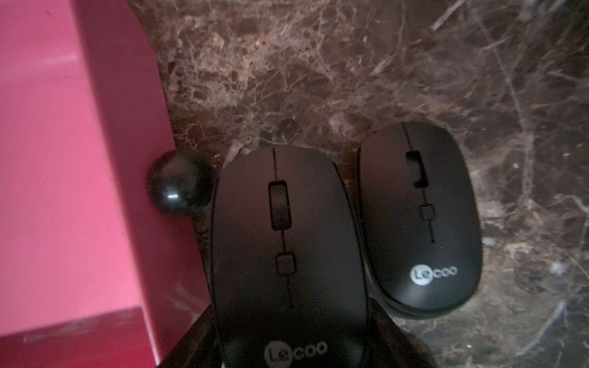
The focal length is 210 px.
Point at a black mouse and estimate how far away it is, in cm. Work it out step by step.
Location: (289, 284)
Edge pixels: (210, 261), (361, 255)
Size in the image = √((361 - 210)² + (261 - 255)²) = 151 px
Actual size ≈ 5.5 cm
Distance = focal length · actual size / size in the image = 210 · 5.5 / 151 = 7.6 cm
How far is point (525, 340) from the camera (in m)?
0.13
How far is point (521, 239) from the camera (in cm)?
12.3
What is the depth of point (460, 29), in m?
0.11
